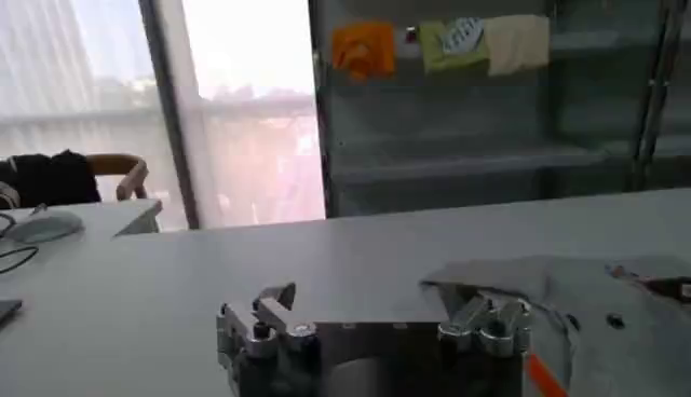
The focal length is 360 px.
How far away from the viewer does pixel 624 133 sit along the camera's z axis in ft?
3.591

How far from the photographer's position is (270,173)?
172.7 cm

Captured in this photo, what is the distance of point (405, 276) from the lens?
0.416 meters

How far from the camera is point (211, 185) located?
175.3 centimetres

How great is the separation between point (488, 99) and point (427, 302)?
1312mm

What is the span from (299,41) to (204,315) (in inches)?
55.98

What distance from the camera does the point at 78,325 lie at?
14.54 inches

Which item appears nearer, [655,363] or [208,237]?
[655,363]

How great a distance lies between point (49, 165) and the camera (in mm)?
1419

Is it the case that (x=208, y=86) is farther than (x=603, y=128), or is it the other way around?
(x=208, y=86)

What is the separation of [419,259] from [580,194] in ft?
3.826

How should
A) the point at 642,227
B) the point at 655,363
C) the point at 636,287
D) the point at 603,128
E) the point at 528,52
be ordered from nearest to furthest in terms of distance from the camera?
the point at 655,363 < the point at 636,287 < the point at 642,227 < the point at 528,52 < the point at 603,128

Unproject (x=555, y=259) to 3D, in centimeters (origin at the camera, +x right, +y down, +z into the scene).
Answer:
(25.2, 6.8, 42.6)

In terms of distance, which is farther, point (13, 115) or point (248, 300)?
point (13, 115)

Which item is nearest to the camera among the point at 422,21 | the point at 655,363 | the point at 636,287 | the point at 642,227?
the point at 655,363

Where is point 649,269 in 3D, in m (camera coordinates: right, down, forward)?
(0.335, 0.073, 0.391)

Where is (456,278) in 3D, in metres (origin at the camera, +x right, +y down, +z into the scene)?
(0.124, 0.086, 0.404)

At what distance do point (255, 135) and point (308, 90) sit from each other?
12.89 inches

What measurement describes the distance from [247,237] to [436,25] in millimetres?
850

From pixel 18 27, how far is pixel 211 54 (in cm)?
82.6

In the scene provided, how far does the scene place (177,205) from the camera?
179.8 cm

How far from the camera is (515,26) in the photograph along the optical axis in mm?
1029

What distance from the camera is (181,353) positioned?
0.321 m
